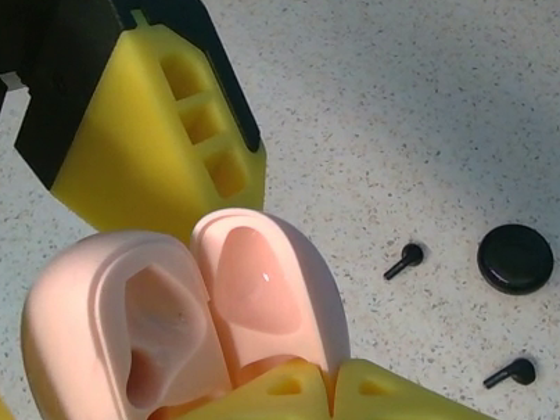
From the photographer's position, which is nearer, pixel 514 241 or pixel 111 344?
pixel 111 344

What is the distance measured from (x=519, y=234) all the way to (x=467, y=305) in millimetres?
59

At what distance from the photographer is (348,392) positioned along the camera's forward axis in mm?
78

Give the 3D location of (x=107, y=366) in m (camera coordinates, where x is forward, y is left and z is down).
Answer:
(0.075, 0.023, 0.021)

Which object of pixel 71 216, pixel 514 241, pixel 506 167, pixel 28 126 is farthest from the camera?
pixel 71 216

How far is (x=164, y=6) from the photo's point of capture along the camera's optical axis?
117 millimetres

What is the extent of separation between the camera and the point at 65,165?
13.6cm

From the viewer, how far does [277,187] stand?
425mm

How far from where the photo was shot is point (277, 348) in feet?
0.288

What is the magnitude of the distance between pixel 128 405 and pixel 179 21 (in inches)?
3.14

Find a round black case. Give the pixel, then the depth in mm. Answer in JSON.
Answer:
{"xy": [516, 258], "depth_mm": 349}

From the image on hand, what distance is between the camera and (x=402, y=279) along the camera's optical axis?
37.5 centimetres

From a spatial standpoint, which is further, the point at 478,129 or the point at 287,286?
the point at 478,129

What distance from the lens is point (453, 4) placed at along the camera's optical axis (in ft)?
1.574

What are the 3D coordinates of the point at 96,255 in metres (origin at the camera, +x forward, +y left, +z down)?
(0.078, 0.025, 0.006)

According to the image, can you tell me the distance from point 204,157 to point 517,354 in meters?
0.299

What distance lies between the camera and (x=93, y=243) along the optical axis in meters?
0.081

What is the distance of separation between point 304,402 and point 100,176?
0.078 meters
